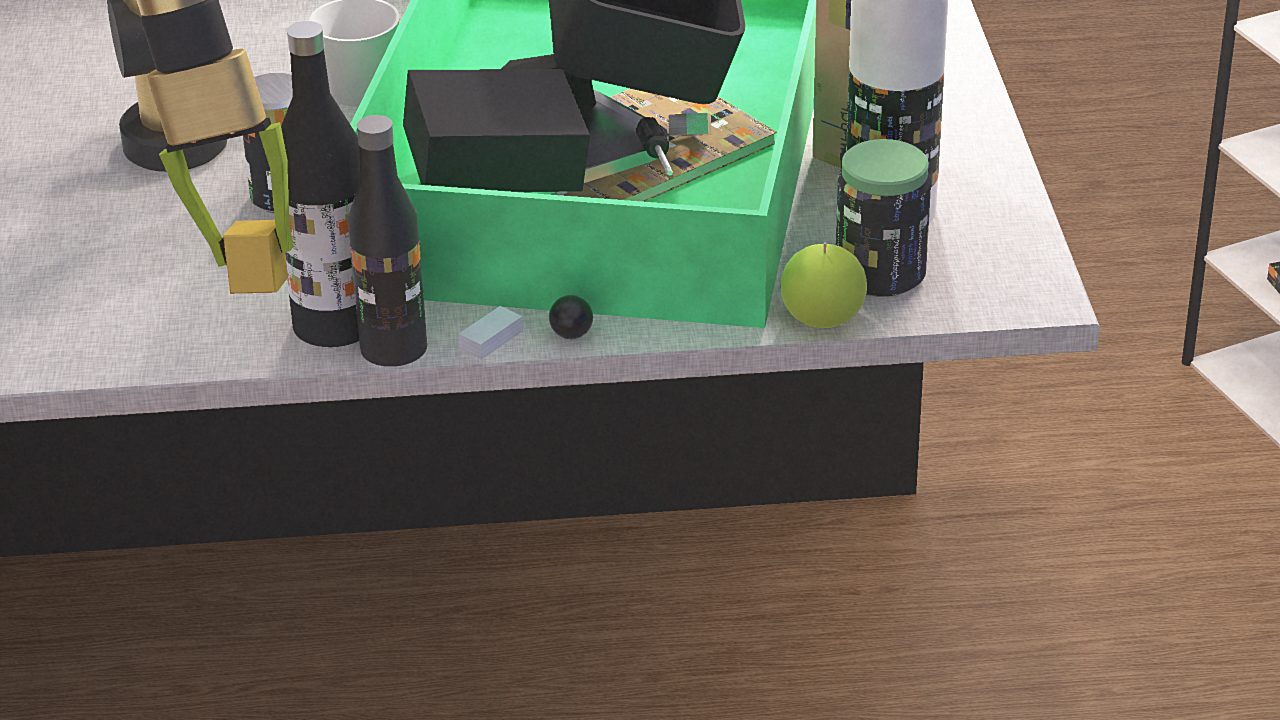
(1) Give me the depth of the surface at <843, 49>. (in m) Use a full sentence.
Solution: The distance between the lens and the surface at <843, 49> is 2.54 m.
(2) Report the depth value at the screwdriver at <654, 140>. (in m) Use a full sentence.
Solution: The z-distance from the camera to the screwdriver at <654, 140> is 2.48 m.
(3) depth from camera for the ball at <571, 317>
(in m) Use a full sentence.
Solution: The depth of the ball at <571, 317> is 2.37 m.
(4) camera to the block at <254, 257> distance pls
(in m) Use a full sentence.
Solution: Along the camera's viewing axis, the block at <254, 257> is 2.20 m out.
